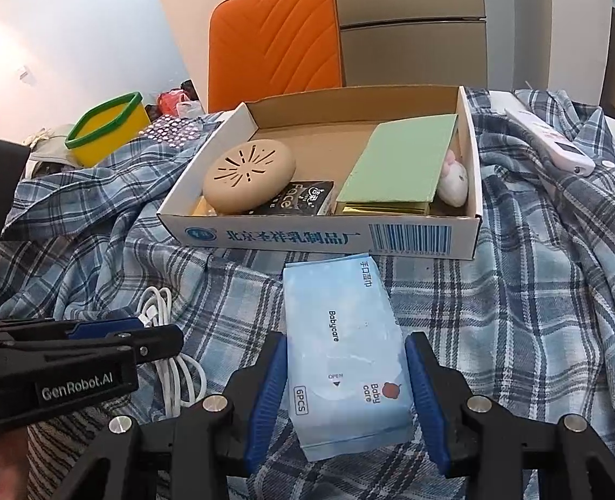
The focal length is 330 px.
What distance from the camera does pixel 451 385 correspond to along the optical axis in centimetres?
8.0

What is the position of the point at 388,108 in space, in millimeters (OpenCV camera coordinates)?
(79, -145, 309)

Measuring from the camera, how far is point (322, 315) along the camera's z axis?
0.421 feet

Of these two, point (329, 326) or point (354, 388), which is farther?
point (329, 326)

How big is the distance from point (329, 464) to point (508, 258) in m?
0.16

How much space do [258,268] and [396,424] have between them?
0.16 m

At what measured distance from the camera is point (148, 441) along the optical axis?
0.07 metres

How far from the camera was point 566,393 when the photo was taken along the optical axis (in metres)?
0.11

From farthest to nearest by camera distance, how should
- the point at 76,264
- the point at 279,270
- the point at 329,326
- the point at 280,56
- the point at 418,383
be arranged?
the point at 280,56 > the point at 76,264 > the point at 279,270 > the point at 329,326 > the point at 418,383

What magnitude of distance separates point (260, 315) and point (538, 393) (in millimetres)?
162

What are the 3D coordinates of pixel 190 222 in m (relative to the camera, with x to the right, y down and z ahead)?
(-0.090, -0.021, 0.245)

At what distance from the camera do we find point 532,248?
0.17m

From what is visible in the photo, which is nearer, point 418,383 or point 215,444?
point 215,444

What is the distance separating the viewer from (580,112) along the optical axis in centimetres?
24.5

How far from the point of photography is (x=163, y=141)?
416 millimetres

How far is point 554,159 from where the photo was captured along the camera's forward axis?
0.19 m

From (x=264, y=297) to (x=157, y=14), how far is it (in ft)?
11.45

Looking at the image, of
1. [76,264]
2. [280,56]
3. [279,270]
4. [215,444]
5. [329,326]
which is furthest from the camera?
[280,56]

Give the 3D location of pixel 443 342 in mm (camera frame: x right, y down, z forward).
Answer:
(72, 50, 163)

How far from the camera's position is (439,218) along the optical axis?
0.563ft

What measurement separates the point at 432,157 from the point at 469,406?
0.564ft

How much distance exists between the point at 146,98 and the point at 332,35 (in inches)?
115.63

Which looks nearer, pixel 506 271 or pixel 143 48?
pixel 506 271
